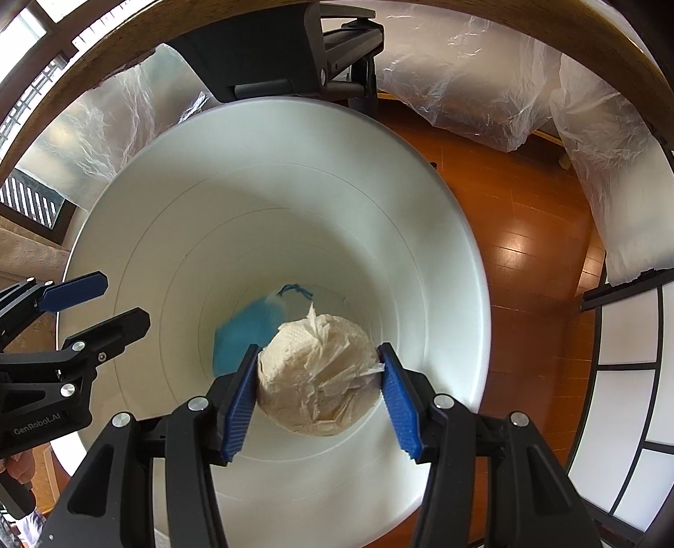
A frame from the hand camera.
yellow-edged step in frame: false
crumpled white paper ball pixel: [317, 378]
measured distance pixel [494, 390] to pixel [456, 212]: 0.860 meters
